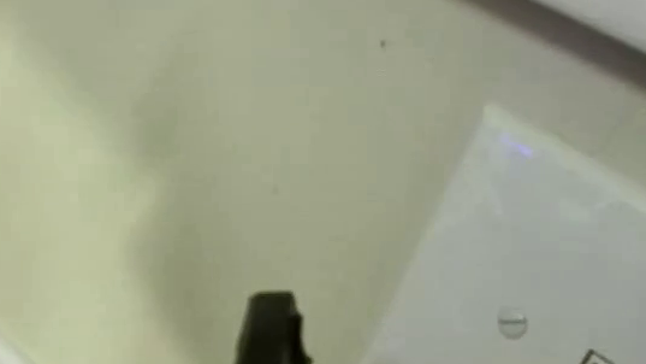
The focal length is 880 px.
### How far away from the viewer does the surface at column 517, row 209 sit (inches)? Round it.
8 inches

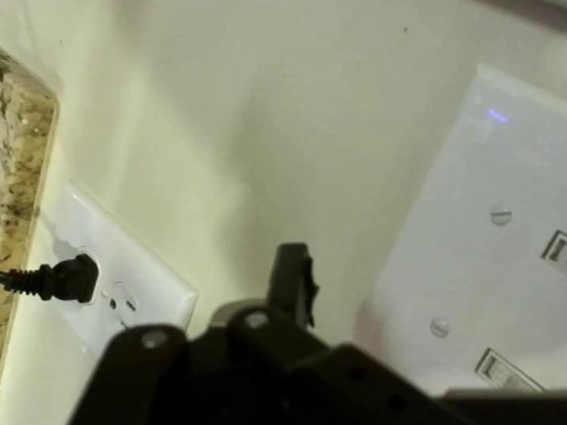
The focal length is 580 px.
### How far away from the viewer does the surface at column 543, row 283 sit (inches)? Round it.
7 inches

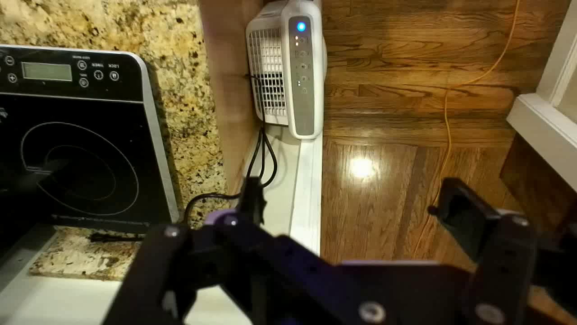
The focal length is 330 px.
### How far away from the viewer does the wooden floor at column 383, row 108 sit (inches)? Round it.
61 inches

